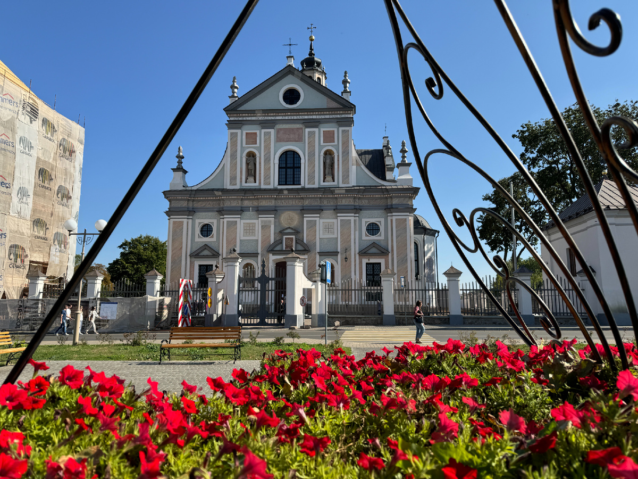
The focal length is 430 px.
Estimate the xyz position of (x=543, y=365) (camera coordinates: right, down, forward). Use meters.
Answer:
(1.33, 0.75, 2.54)

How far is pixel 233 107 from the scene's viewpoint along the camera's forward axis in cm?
2886

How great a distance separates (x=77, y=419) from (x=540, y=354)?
9.32 feet

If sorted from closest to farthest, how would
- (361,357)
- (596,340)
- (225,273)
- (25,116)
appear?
1. (361,357)
2. (596,340)
3. (225,273)
4. (25,116)

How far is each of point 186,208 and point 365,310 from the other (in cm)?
1359

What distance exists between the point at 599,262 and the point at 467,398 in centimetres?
2261

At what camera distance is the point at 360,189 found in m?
27.2

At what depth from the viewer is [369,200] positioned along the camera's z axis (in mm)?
27375

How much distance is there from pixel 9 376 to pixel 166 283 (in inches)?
952

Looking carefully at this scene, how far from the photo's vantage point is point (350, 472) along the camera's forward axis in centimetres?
137

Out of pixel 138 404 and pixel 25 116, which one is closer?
pixel 138 404

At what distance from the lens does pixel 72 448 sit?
5.29 ft

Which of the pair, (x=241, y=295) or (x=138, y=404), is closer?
(x=138, y=404)

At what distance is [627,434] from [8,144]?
32707 mm

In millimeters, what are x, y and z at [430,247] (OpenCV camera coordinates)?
(10004, 692, 38438)

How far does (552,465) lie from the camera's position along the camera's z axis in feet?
4.07

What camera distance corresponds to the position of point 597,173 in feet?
96.0

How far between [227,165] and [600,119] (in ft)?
87.9

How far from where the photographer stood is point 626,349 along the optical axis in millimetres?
3314

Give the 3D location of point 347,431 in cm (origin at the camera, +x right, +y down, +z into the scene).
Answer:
(13, 88, 197)

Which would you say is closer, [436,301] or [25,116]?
[436,301]

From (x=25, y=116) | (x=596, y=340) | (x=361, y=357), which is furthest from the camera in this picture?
(x=25, y=116)

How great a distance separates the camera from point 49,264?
96.5 feet
